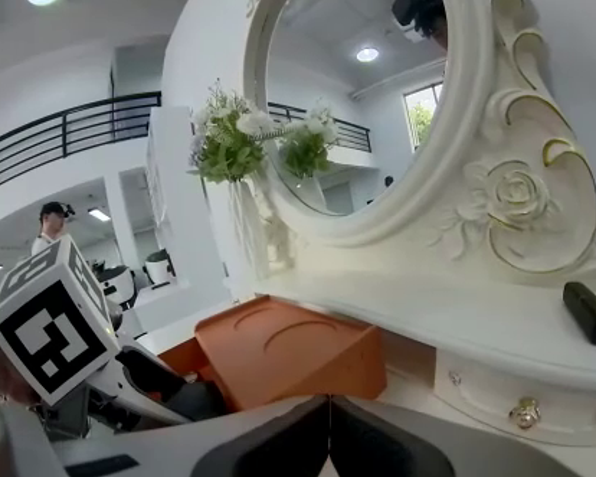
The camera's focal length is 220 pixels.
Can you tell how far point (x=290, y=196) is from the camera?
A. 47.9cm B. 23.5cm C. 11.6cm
A.
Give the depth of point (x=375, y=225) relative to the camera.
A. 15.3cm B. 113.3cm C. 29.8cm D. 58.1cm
C.
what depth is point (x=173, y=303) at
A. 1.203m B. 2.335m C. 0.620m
A.
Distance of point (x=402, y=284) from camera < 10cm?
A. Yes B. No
B.
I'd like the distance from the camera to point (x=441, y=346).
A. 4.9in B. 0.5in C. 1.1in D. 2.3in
A.
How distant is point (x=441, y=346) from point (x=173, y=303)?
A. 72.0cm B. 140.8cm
B.
